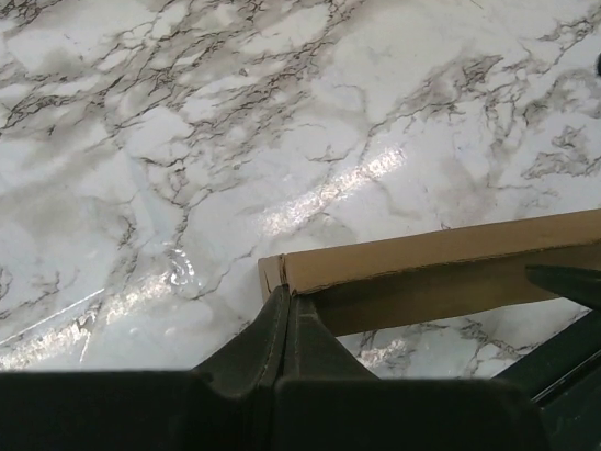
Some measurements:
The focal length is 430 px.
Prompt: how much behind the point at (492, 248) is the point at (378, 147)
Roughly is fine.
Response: 170 millimetres

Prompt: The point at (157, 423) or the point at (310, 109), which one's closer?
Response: the point at (157, 423)

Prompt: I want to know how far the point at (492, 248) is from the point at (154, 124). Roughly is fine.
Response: 234 millimetres

